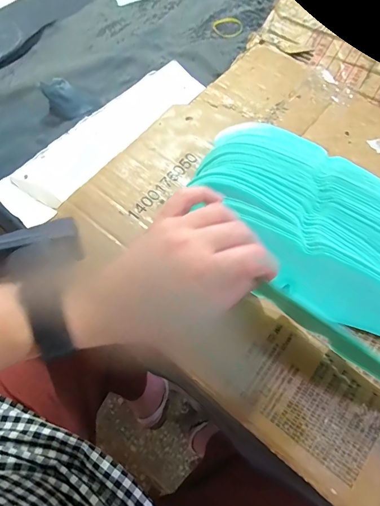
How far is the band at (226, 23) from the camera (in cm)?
50.2
